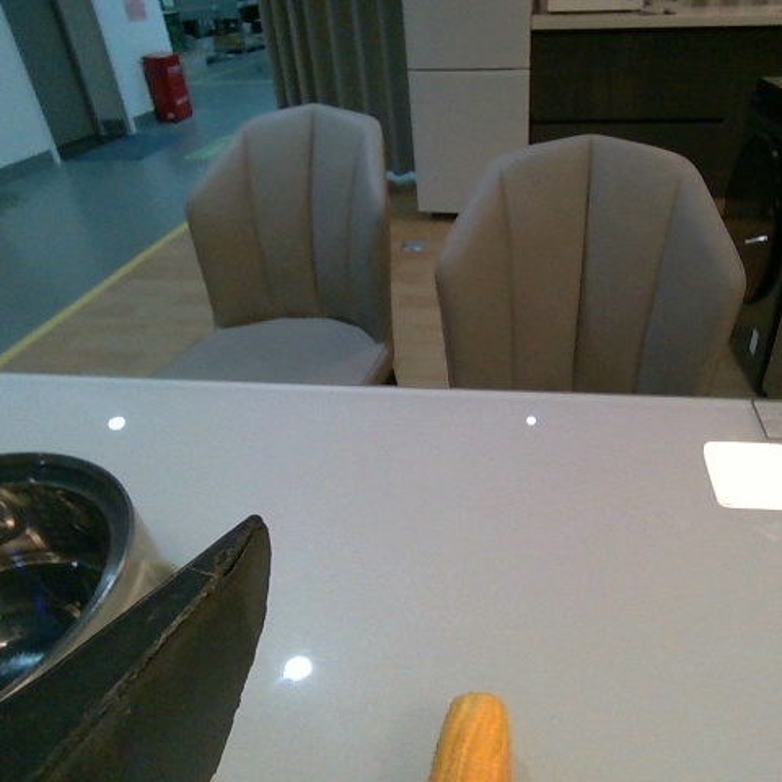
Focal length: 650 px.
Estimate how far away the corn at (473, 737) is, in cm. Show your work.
Real span ~ 4.2 cm
Edge pixels: (439, 737), (510, 737)
Span in the image = 510 - 439 = 71 px
Distance = focal length * real span / span in the image = 650 * 4.2 / 71 = 38.5 cm
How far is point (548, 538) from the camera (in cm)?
59.0
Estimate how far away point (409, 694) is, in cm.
45.5
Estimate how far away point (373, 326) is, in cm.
148.0
